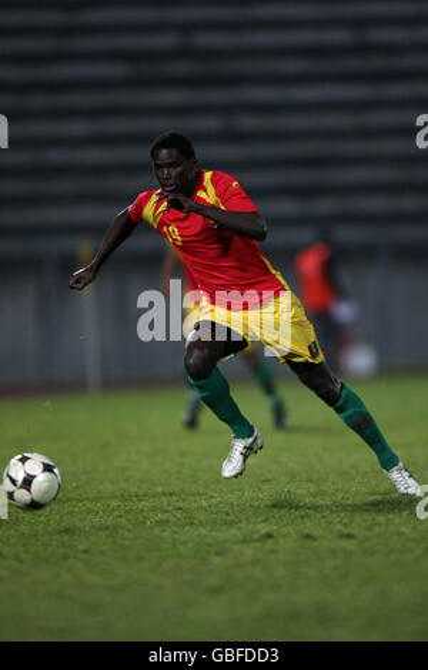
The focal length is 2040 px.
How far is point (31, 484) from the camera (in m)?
10.062
